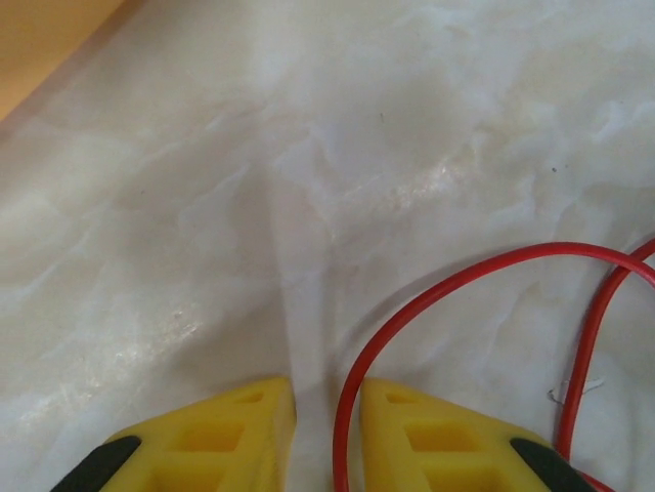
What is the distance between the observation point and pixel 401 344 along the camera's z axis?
0.10m

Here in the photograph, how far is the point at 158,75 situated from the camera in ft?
0.30

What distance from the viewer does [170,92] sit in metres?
0.09

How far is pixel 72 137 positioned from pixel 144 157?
0.62 inches

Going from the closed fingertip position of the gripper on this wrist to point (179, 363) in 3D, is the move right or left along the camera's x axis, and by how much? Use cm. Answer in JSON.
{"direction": "left", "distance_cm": 3.3}

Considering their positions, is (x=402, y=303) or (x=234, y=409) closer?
(x=234, y=409)

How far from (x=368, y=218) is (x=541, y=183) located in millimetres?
48

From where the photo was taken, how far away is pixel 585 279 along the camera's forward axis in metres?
0.11

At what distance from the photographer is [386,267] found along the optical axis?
3.87 inches

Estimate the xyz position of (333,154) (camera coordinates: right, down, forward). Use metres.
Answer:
(0.003, -0.023, 0.097)

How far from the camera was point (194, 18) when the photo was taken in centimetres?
9.2

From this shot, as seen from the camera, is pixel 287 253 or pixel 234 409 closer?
pixel 234 409

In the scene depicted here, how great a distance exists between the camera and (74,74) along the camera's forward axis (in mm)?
88

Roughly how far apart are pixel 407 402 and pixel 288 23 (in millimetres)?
89

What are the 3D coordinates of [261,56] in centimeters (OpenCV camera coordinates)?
(-1.4, -4.5, 9.4)

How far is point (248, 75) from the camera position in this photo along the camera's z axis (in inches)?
3.69

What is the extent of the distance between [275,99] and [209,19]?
0.02 m

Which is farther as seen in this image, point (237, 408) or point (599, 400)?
point (599, 400)

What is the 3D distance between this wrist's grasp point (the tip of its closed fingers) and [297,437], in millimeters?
12

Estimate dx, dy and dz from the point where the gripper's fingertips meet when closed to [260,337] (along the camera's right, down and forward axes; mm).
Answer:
(-15, -14, 0)

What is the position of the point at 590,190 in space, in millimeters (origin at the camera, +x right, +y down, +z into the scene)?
(73, -16, 108)

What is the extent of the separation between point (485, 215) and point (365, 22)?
57mm

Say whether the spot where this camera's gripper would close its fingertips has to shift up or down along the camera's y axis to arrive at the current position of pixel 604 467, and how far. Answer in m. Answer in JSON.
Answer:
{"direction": "down", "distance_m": 0.024}

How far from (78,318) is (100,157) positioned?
0.04 metres

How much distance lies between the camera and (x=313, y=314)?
0.313ft
